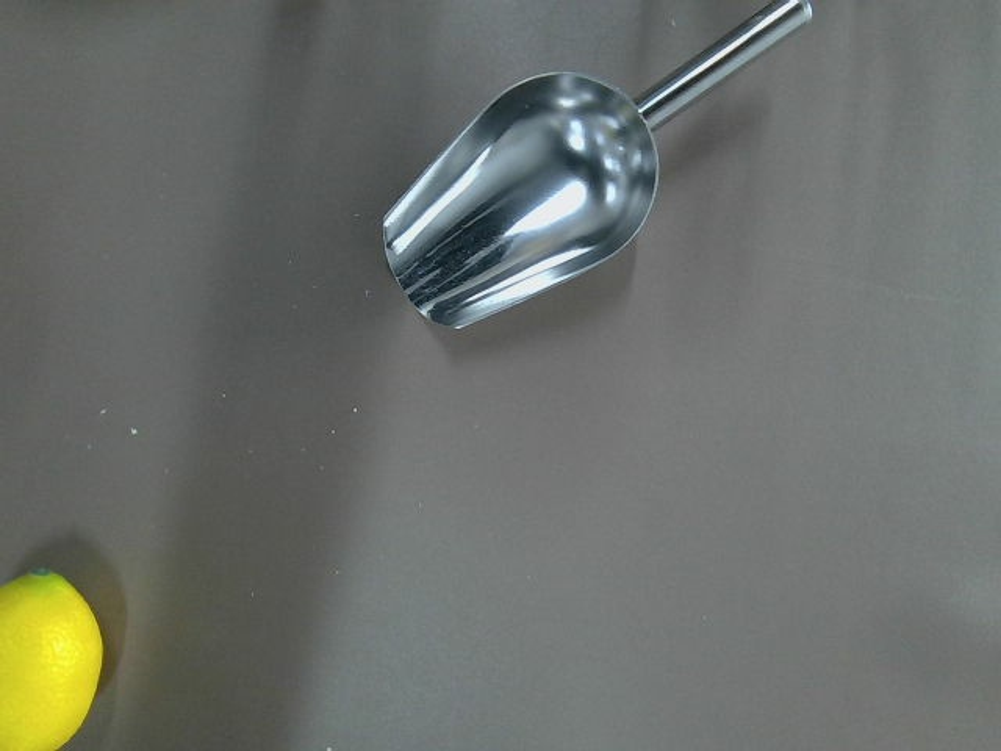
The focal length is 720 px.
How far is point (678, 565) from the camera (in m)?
0.392
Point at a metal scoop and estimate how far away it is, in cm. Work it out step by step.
Location: (543, 186)
Opposite edges: (542, 75), (652, 199)
Apparent size = √((652 − 542)² + (199 − 75)²) = 166 px
True size ≈ 8.2 cm
Depth = focal length × true size / apparent size = 720 × 8.2 / 166 = 35.6 cm
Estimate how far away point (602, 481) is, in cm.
39.2
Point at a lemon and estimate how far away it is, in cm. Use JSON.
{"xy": [50, 637], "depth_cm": 33.9}
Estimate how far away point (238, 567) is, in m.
0.385
